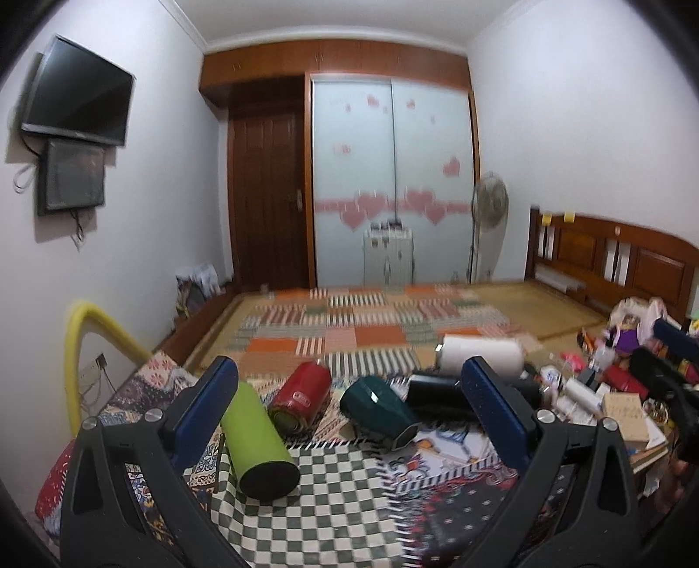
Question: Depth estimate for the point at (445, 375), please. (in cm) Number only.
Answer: 32.3

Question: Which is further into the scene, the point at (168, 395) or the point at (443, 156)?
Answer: point at (443, 156)

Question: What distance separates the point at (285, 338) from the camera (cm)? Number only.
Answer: 96.8

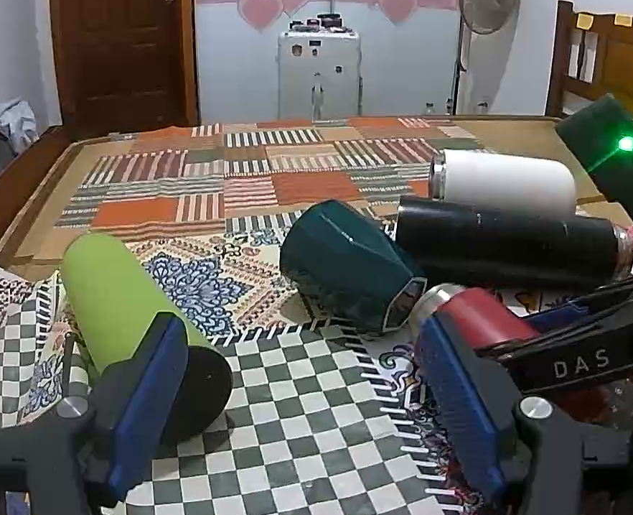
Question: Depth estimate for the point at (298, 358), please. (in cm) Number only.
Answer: 28.4

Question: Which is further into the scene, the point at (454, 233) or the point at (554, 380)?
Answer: point at (454, 233)

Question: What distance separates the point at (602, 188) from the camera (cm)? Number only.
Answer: 14.3

